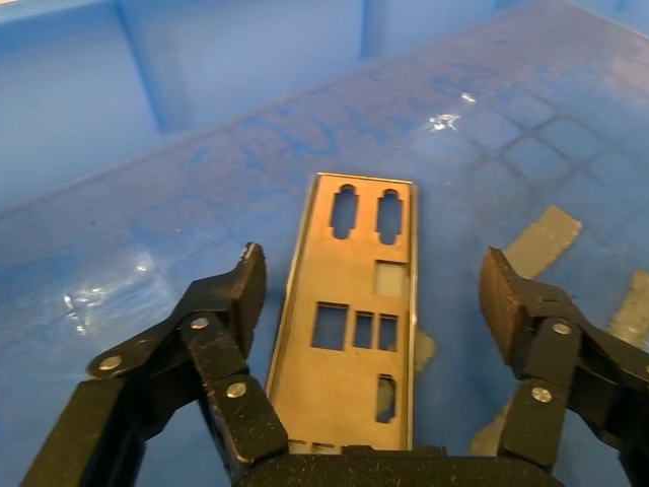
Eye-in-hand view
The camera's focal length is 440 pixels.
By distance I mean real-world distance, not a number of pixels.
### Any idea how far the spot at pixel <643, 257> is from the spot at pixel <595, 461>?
It comes to 0.091m.

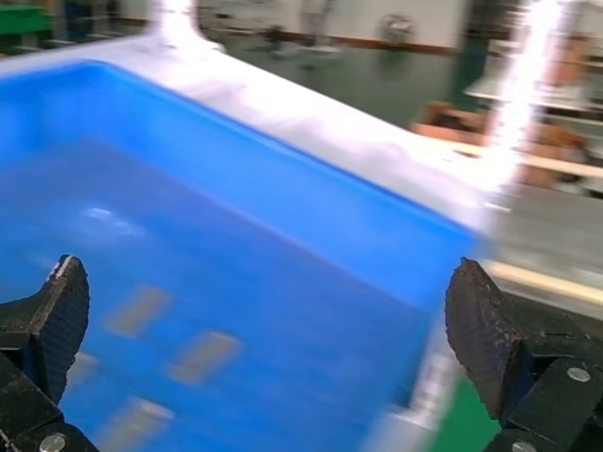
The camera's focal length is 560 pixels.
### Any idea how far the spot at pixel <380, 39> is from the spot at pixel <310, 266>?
It comes to 5.808m.

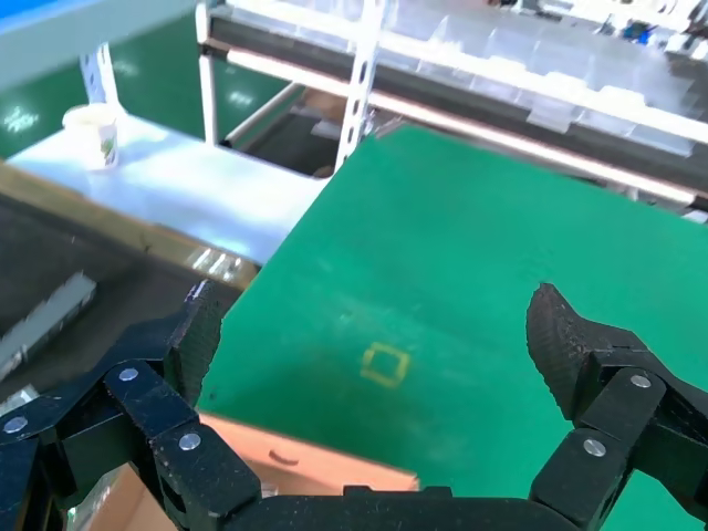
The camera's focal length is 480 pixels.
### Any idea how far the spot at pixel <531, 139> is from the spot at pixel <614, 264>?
It comes to 0.387m.

